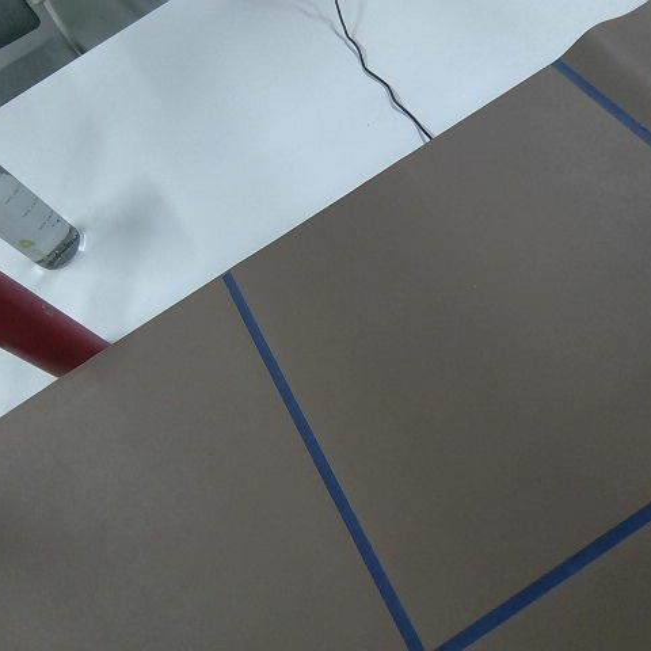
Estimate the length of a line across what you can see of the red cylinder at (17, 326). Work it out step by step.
True span ≈ 6.0 cm
Edges: (4, 348), (37, 297)
Apparent span = √((37 − 4)² + (348 − 297)²) = 61 px
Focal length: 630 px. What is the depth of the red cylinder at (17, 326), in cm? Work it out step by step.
Depth = focal length × true span ÷ apparent span = 630 × 6.0 ÷ 61 = 62.0 cm
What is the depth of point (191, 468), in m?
0.55
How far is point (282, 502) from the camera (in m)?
0.51
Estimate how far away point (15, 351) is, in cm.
64.3
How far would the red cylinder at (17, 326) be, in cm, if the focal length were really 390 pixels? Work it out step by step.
Depth = focal length × true span ÷ apparent span = 390 × 6.0 ÷ 61 = 38.4 cm
